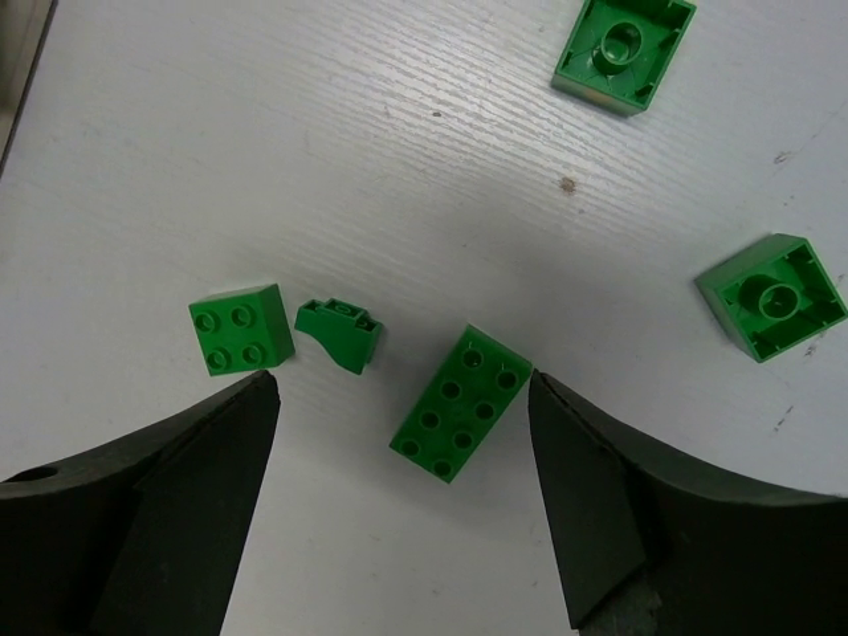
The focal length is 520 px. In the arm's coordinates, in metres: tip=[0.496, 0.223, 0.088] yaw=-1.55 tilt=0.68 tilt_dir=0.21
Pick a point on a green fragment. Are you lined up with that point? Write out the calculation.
Green fragment: at (481, 376)
Spot straight below the gripper: (434, 328)
Gap right in the picture: about 0.021 m
Gap up in the picture: about -0.016 m
Picture right, in the arm's axes = (cos(yaw), sin(yaw)) = (cos(-1.55), sin(-1.55)) = (0.021, -1.000)
Picture up, in the arm's axes = (-sin(yaw), cos(yaw)) = (1.000, 0.021)
Move = gap right * picture right + gap up * picture up = 0.021 * (0.021, -1.000) + (-0.016) * (1.000, 0.021) = (-0.016, -0.021) m
New position = tip + move = (0.496, 0.223) + (-0.016, -0.021) = (0.480, 0.202) m
Length of the move = sqrt((-0.016)^2 + (-0.021)^2) = 0.026 m
Lined up (within 0.02 m)? 0.026 >= 0.02, so no
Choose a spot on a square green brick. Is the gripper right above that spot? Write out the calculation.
Square green brick: at (240, 325)
Spot straight below the gripper: (434, 328)
Gap right in the picture: about -0.075 m
Gap up in the picture: about 0.004 m
Picture right, in the arm's axes = (cos(yaw), sin(yaw)) = (cos(-1.55), sin(-1.55)) = (0.021, -1.000)
Picture up, in the arm's axes = (-sin(yaw), cos(yaw)) = (1.000, 0.021)
Move = gap right * picture right + gap up * picture up = -0.075 * (0.021, -1.000) + 0.004 * (1.000, 0.021) = (0.002, 0.075) m
New position = tip + move = (0.496, 0.223) + (0.002, 0.075) = (0.498, 0.298) m
Length of the move = sqrt(0.002^2 + 0.075^2) = 0.075 m
Lined up (within 0.02 m)? 0.075 >= 0.02, so no
